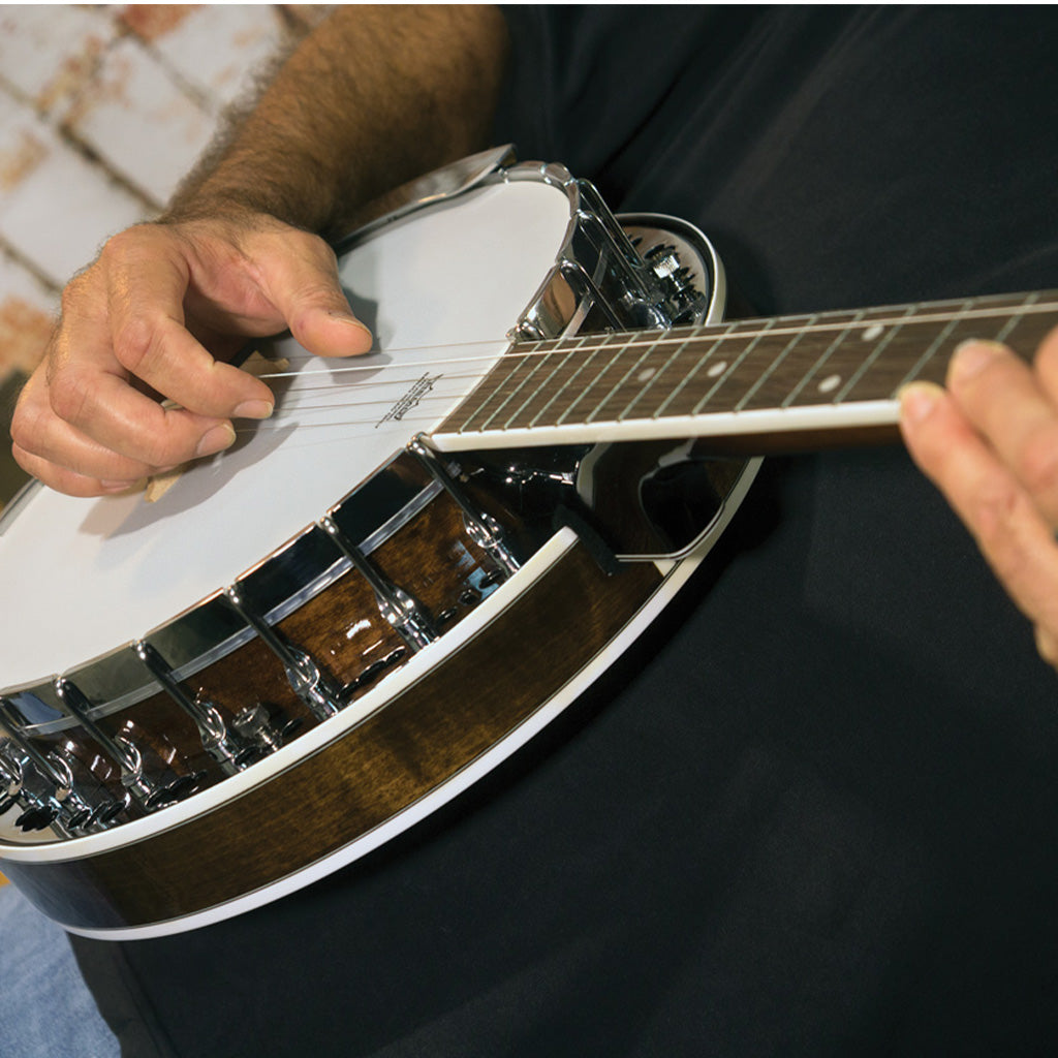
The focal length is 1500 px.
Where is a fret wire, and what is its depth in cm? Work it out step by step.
Pixel: (674, 358)
Edge pixels: (617, 416), (733, 320)
Span in pixels = √((733 - 617)² + (416 - 320)²) = 151 px
Real span ≈ 4.8 cm
Depth = focal length × real span / span in pixels = 1500 × 4.8 / 151 = 47.7 cm
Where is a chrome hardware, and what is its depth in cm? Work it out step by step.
Pixel: (470, 515)
Edge pixels: (413, 439), (516, 571)
Span in pixels = √((516 - 413)² + (571 - 439)²) = 167 px
Real span ≈ 5.8 cm
Depth = focal length × real span / span in pixels = 1500 × 5.8 / 167 = 52.1 cm
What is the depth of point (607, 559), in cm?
52.8
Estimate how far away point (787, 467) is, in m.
0.608
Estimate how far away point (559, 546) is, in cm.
52.4
